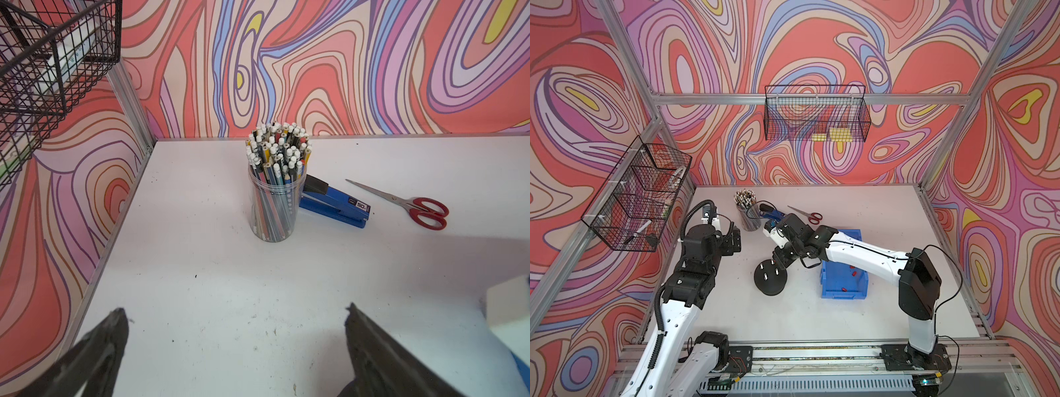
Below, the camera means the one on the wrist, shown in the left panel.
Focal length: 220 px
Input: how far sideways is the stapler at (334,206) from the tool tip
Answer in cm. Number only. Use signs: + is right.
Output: 18.4
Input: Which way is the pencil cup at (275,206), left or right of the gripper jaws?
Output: right
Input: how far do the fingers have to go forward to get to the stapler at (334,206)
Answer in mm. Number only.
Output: 292
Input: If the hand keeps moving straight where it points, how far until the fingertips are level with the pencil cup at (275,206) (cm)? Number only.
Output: 22.6
